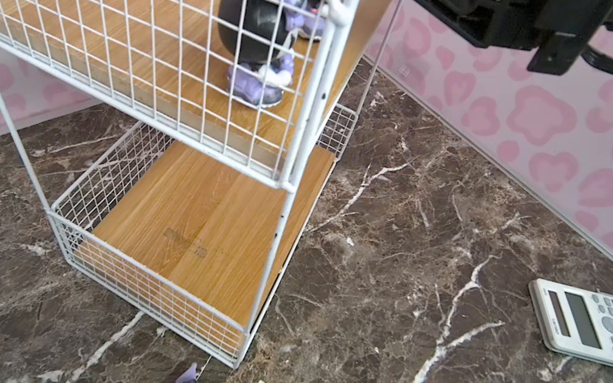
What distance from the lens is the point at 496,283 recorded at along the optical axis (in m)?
0.489

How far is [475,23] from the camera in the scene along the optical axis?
0.614 ft

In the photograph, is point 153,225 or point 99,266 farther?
point 153,225

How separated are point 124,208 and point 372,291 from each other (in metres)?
0.287

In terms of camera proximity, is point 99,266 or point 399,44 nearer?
point 99,266

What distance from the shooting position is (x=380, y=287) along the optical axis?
441mm

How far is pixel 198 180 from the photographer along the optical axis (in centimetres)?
44.4

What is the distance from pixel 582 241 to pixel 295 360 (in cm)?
43.8

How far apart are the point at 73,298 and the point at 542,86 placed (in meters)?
0.691

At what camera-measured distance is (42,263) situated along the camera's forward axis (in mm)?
347

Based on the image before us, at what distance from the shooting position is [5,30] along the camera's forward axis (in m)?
0.181

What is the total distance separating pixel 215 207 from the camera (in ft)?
1.405

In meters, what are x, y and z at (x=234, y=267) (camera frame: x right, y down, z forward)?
(-0.078, 0.074, 0.391)

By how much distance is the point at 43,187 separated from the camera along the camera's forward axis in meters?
0.397

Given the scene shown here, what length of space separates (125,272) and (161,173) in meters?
0.128

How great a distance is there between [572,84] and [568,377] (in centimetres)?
38.3

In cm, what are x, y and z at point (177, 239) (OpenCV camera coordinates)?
(-14.0, 4.8, 39.1)

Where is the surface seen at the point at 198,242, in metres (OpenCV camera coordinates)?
(-0.118, 0.052, 0.396)

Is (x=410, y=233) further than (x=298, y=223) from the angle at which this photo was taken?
Yes

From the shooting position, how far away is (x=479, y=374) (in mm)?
412

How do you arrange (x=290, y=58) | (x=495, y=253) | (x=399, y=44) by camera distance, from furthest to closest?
(x=399, y=44) > (x=495, y=253) > (x=290, y=58)

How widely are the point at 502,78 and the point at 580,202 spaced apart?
215 mm

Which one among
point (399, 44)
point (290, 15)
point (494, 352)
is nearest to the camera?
point (290, 15)
